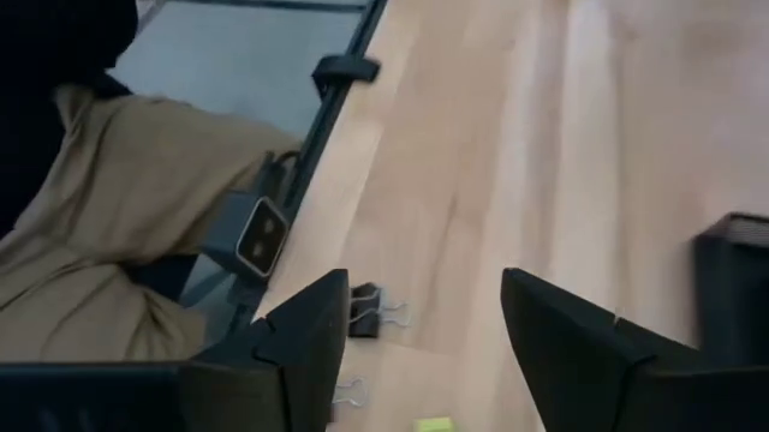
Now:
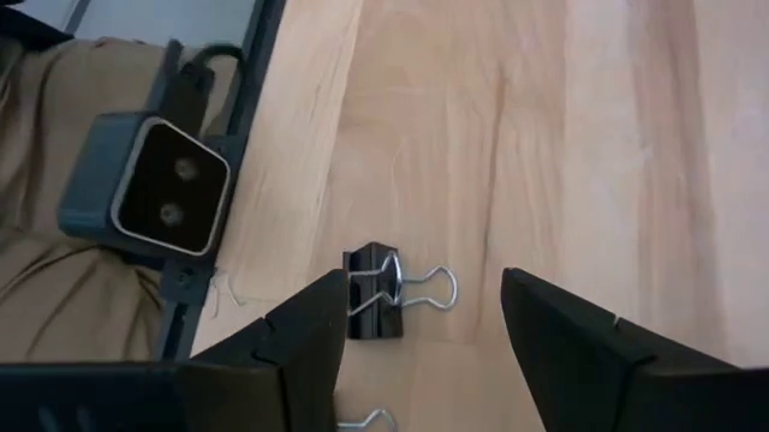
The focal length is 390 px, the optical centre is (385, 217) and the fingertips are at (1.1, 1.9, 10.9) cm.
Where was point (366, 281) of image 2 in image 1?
[361, 304]
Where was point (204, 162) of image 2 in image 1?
[277, 223]
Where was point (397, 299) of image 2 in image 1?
[378, 313]
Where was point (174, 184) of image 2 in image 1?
[261, 233]
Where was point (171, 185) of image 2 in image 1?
[260, 234]
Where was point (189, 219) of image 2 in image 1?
[264, 254]
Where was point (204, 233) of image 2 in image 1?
[269, 263]
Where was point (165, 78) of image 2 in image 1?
[263, 172]
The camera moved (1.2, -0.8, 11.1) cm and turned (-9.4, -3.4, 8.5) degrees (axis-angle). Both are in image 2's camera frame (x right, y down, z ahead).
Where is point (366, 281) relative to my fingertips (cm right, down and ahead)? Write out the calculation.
Match in image 1: (361, 304)
Lens distortion: small
Without the rotation = (361, 304) rotated by (9.4, 3.4, -8.5) degrees = (393, 240)
Disparity in y = 240 - 281 = -41 px
Pixels from centre = 240 - 217 = 23 px
Depth = (focal length · move down - pixels from centre · move ahead) / disparity = (390 · (-0.8) - 23 · 11.1) / (-41) = (-312 - 255.3) / (-41) = -567.3 / (-41) = 13.8 cm
Right of the camera = (x - centre x) · depth / focal length = (366 - 385) · 13.8 / 390 = -0.7 cm
Down from the camera = (y - centre y) · depth / focal length = (281 - 217) · 13.8 / 390 = 2.3 cm
Offset = (right, down, depth) - fingertips = (-0.7, 2.3, 13.8) - (1.1, 1.9, 10.9) = (-1.8, 0.4, 2.9) cm
Is that point where the fingertips would close? no
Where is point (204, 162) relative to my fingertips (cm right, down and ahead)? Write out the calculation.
Match in image 1: (277, 223)
Lens distortion: small
Without the rotation = (277, 223) rotated by (9.4, 3.4, -8.5) degrees = (298, 173)
Disparity in x = 298 - 204 = 94 px
Pixels from centre = 298 - 385 = -87 px
Depth = (focal length · move right - pixels from centre · move ahead) / disparity = (390 · 1.2 - (-87) · 11.1) / 94 = (468 - (-965.7)) / 94 = 1433.7 / 94 = 15.3 cm
Right of the camera = (x - centre x) · depth / focal length = (204 - 385) · 15.3 / 390 = -7.1 cm
Down from the camera = (y - centre y) · depth / focal length = (162 - 217) · 15.3 / 390 = -2.2 cm
Offset = (right, down, depth) - fingertips = (-7.1, -2.2, 15.3) - (1.1, 1.9, 10.9) = (-8.2, -4.1, 4.4) cm
Is that point where the fingertips would close? no
